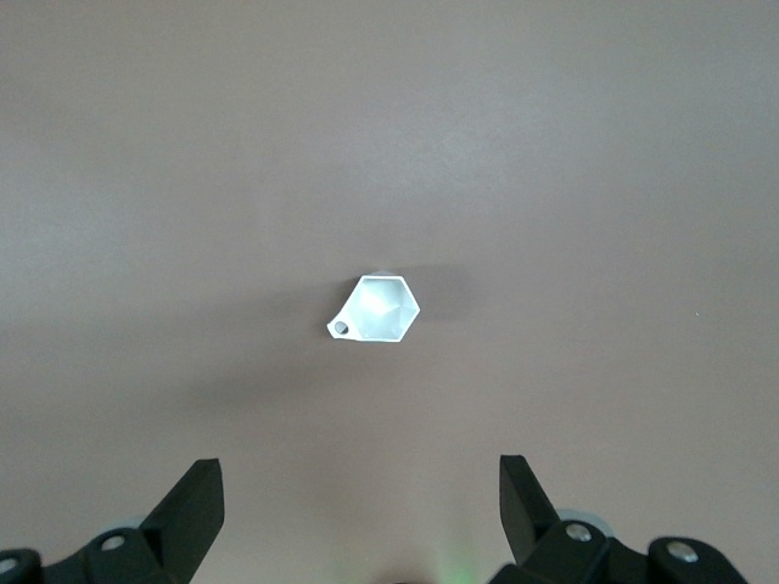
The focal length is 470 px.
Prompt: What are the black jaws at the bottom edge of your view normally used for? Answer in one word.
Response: Gripping

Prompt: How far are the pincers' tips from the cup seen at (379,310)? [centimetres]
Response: 42.2

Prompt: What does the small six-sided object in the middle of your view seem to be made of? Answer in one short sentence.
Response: It seems to be made of plastic.

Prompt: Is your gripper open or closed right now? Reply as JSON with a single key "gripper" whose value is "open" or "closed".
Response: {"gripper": "open"}

